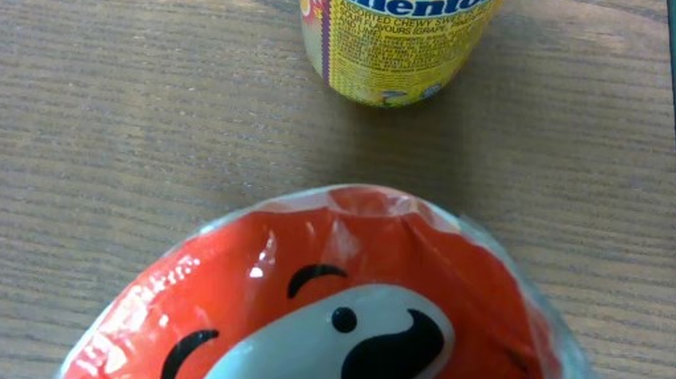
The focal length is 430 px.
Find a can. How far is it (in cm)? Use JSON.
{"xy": [397, 15], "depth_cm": 9.5}
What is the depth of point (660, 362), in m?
0.133
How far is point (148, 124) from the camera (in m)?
0.150
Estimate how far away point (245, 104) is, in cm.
15.1
